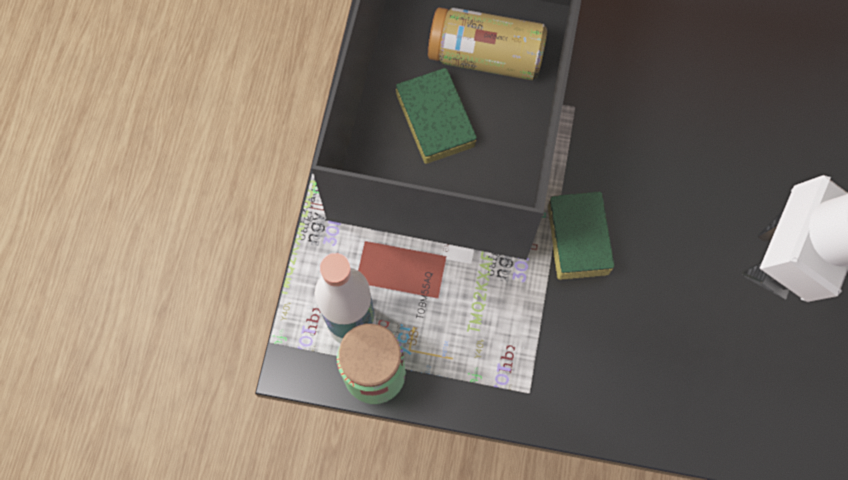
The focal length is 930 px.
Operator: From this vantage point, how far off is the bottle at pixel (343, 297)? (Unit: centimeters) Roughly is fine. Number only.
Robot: 97
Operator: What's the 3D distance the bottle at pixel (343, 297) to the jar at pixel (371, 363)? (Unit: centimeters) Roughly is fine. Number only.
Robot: 9
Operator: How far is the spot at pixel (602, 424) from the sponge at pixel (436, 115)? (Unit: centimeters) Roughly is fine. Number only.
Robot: 44
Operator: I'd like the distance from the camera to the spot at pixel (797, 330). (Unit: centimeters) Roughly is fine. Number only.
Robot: 114
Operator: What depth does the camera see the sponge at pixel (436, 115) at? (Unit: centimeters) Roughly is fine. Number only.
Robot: 120
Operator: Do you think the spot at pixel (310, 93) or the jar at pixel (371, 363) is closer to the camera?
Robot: jar at pixel (371, 363)
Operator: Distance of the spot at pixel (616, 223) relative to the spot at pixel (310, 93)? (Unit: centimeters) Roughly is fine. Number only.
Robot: 119
